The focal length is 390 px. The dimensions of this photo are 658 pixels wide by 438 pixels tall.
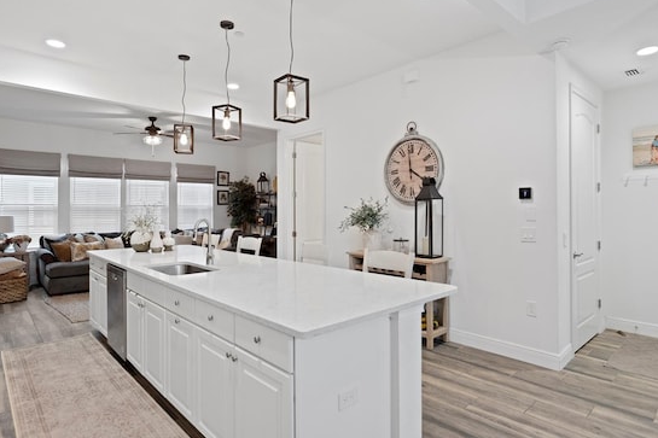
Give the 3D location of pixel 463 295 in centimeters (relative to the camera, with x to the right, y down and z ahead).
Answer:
(126, 72, 374)

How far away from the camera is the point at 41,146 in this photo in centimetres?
660

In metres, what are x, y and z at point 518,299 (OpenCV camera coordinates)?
(1.62, 0.69, 3.40)

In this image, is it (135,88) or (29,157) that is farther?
(29,157)

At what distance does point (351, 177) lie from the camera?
469cm

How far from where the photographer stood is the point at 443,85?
3.82 meters

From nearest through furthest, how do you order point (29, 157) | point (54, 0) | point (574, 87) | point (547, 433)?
point (547, 433) < point (54, 0) < point (574, 87) < point (29, 157)

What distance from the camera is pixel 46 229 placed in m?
6.75

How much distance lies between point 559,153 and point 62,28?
167 inches

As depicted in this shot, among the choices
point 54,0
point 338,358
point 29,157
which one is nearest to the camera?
point 338,358

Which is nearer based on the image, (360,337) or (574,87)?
(360,337)

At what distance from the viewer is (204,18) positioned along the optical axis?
3096 millimetres

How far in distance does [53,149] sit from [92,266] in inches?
159

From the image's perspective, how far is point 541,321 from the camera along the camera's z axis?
327 centimetres

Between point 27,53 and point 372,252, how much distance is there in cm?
380

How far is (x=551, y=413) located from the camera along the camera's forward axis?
251 cm

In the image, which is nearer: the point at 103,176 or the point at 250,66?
the point at 250,66

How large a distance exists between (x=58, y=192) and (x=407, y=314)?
23.5 feet

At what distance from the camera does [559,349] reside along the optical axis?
10.5ft

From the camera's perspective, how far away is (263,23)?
3200 mm

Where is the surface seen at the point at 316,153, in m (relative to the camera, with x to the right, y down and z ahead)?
(-0.18, -0.98, 5.88)

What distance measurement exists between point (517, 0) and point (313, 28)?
1562mm

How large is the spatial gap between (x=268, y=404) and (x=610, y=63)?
12.8ft
